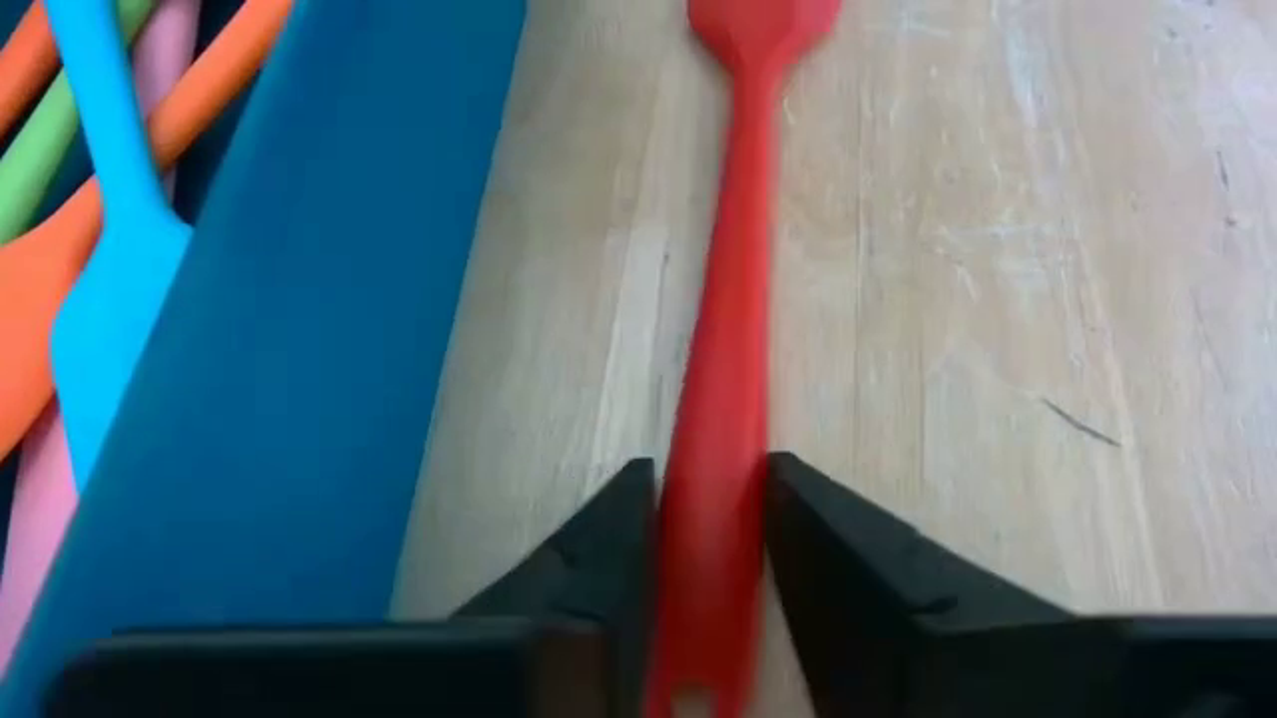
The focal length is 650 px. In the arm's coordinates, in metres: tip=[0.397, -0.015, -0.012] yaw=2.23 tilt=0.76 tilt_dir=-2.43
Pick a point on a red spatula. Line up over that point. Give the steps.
Red spatula: pixel (723, 300)
Going straight down, the gripper lands at: (703, 478)
Gap right in the picture ≈ 0.004 m
Gap up in the picture ≈ 0.027 m
Picture right, in the arm's axes = (cos(yaw), sin(yaw)) = (cos(2.23), sin(2.23)) = (-0.612, 0.790)
Picture up, in the arm's axes = (-sin(yaw), cos(yaw)) = (-0.790, -0.612)
Move = gap right × picture right + gap up × picture up = 0.004 × (-0.612, 0.790) + 0.027 × (-0.790, -0.612) = (-0.024, -0.013) m
New position = tip + move = (0.397, -0.015) + (-0.024, -0.013) = (0.373, -0.028) m
Distance to move = √((-0.024)² + (-0.013)²) = 0.027 m
Lined up before moving (within 0.02 m)? 0.027 ≥ 0.02, so no
